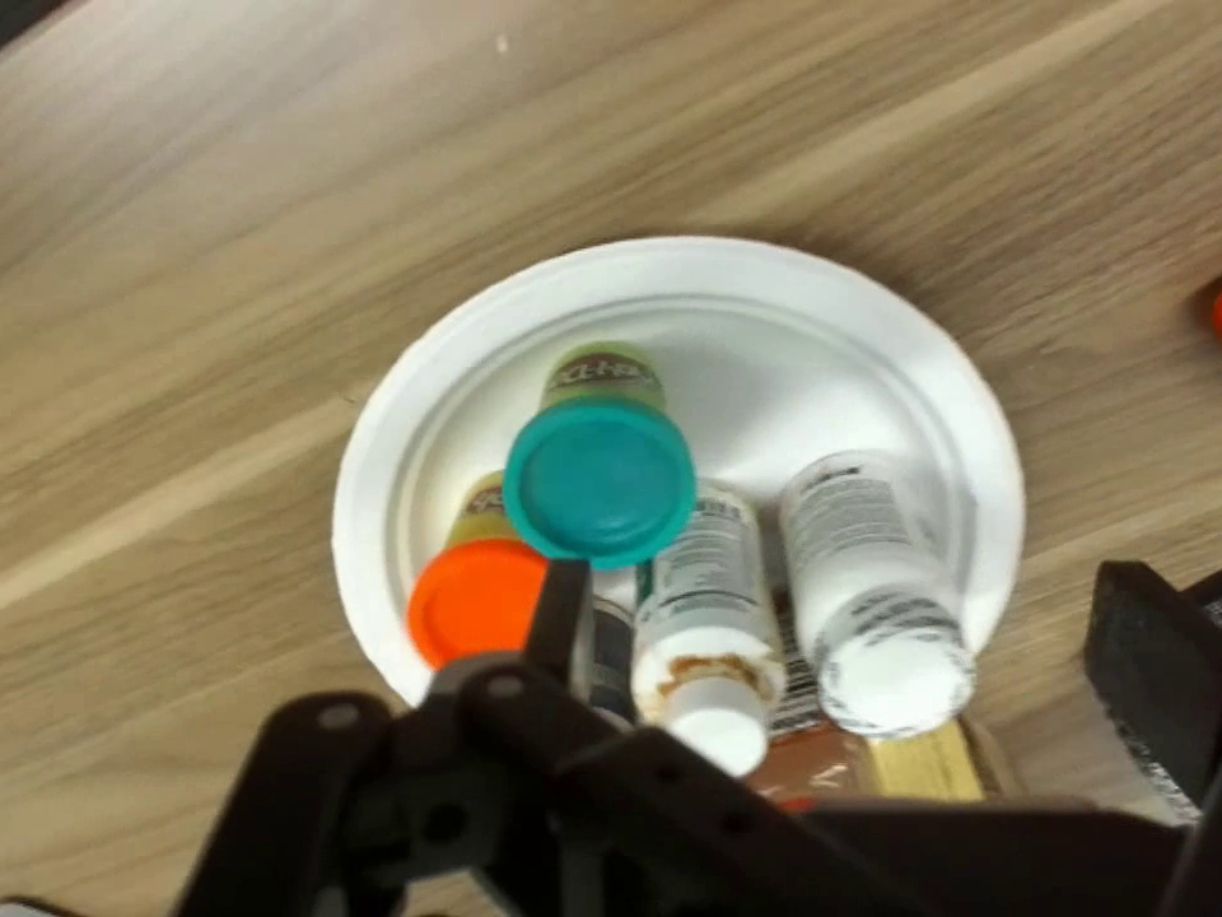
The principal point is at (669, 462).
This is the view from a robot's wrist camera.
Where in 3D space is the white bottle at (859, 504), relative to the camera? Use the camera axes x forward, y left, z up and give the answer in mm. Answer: (272, -56, -12)
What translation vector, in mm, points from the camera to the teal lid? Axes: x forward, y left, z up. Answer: (233, 18, -6)
